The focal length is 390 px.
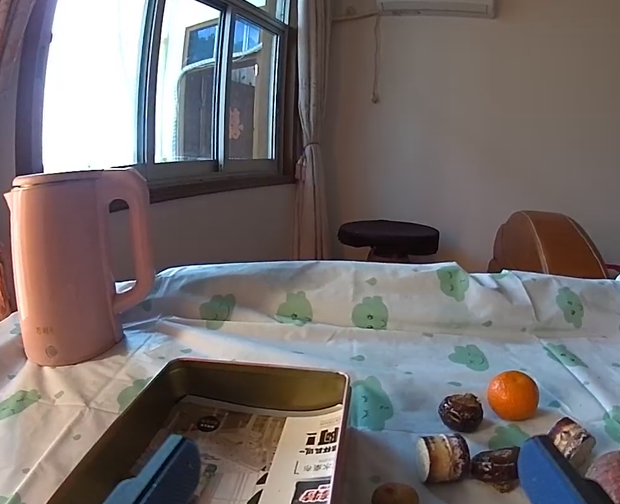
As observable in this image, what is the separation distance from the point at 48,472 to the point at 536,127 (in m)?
2.725

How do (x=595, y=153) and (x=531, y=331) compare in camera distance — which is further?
(x=595, y=153)

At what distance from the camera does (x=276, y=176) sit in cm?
228.6

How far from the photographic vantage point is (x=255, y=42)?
6.975 ft

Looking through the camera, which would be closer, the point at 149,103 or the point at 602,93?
the point at 149,103

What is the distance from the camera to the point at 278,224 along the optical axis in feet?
7.721

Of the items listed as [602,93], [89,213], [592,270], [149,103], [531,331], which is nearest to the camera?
[89,213]

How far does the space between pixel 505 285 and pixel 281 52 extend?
227.5cm

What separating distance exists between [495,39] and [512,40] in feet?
0.397

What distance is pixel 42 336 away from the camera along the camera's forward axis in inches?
14.11

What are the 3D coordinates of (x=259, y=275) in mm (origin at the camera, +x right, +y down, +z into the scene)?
(-66, 30, 500)

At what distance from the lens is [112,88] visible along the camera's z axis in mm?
1259

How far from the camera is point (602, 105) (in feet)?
6.232

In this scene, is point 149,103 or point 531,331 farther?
point 149,103

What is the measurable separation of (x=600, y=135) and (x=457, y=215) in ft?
3.866

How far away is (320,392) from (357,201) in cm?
247.0

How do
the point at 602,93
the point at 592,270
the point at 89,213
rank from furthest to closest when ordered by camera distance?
the point at 602,93
the point at 592,270
the point at 89,213

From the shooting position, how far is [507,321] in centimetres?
43.7

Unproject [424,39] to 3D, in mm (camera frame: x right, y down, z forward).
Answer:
(718, -1510, 2304)

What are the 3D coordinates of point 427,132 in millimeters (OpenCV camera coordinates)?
(751, -828, 2428)

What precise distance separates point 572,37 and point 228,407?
2902mm

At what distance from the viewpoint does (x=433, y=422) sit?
274 mm

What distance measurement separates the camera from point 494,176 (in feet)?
7.557
